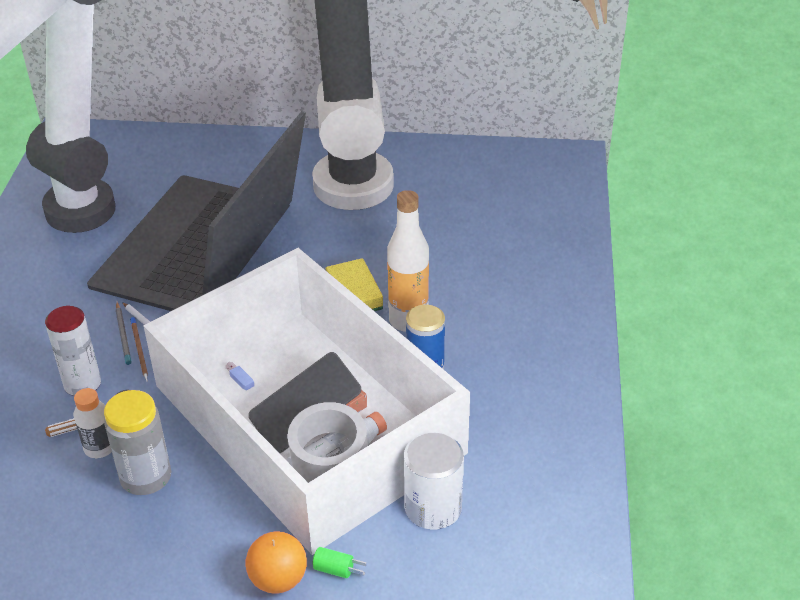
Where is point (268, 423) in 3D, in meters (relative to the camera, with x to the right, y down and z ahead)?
(-0.178, 0.167, 1.599)

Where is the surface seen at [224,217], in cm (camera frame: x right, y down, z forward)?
(-25.0, -11.8, 168.5)

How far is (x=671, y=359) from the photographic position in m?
2.780

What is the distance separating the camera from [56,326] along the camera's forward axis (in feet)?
5.244

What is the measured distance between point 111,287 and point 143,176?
0.308 metres

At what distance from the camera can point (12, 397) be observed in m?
1.686

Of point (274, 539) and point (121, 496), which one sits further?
point (121, 496)

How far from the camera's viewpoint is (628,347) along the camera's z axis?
281.2 centimetres

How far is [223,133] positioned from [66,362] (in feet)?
2.235

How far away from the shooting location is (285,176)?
1.906 metres

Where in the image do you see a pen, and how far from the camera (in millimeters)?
(139,348), 1746 millimeters

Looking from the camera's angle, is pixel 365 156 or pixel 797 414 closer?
pixel 365 156

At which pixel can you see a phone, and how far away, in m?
[302,396], 1.609 m

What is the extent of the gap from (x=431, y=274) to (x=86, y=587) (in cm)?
72.4

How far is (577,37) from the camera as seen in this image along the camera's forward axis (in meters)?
2.008

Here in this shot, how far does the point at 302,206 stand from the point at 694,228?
148.0cm

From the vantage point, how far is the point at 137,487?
153.4cm

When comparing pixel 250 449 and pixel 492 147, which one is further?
pixel 492 147

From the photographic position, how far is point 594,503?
153.3 centimetres
